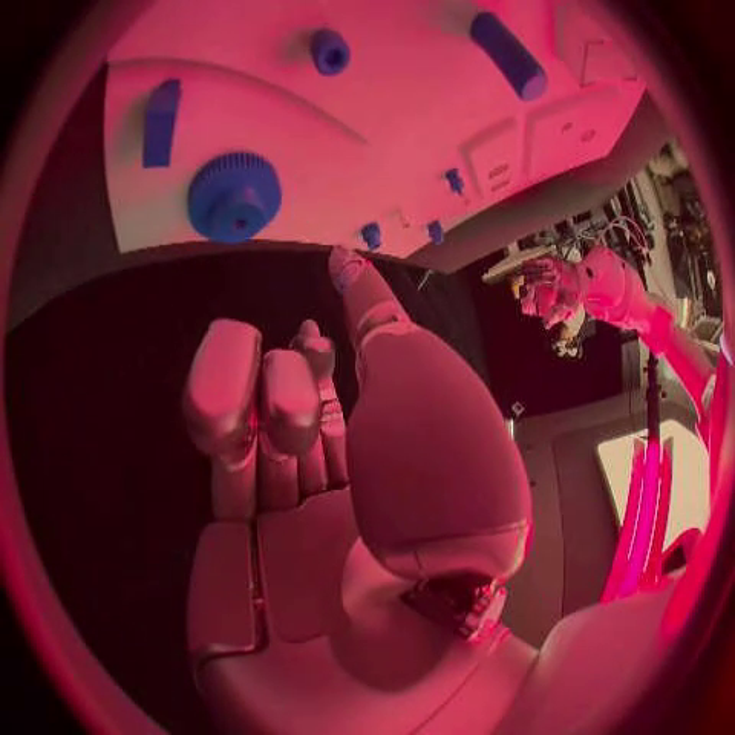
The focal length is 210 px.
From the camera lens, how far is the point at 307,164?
10.6 centimetres

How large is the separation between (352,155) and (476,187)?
0.165 meters

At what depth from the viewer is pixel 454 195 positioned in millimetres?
198

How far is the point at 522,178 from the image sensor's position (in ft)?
0.559

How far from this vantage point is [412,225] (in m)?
0.248

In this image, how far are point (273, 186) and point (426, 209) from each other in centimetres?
18.7

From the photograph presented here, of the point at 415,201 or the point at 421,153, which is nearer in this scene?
the point at 421,153

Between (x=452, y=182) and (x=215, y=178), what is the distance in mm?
194

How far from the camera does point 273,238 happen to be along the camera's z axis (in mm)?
165

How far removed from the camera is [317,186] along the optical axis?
13.0 centimetres

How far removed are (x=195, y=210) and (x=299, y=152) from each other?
0.067m

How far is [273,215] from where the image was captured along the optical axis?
12.2cm

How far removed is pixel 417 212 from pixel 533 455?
8.066 ft

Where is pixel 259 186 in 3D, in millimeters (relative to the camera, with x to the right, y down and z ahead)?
(-59, -84, 93)

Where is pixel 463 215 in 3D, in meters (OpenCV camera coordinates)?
(0.151, -0.182, 0.257)

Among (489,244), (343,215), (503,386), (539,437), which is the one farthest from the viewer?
(503,386)

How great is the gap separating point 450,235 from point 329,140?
0.994 feet

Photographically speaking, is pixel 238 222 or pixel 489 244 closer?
pixel 238 222

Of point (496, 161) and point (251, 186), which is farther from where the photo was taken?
point (496, 161)

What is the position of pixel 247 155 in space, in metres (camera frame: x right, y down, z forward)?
(-0.062, -0.092, 0.079)

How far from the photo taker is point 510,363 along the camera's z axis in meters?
2.136

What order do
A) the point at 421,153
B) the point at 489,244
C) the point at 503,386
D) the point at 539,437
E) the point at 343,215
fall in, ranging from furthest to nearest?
the point at 503,386 → the point at 539,437 → the point at 489,244 → the point at 343,215 → the point at 421,153

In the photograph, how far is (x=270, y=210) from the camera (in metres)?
0.113
